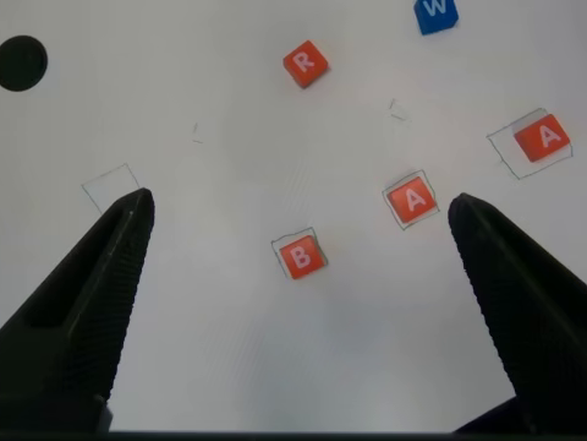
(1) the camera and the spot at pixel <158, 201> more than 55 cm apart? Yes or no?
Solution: No
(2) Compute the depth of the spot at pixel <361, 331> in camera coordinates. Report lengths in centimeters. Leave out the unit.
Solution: 34.8
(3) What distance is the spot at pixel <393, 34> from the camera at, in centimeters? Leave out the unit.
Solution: 37.5
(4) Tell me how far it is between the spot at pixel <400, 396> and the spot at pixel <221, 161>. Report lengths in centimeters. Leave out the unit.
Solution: 26.0
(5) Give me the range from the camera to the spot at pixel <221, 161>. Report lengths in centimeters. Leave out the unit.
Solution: 36.5
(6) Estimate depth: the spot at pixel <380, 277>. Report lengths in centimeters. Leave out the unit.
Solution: 35.3
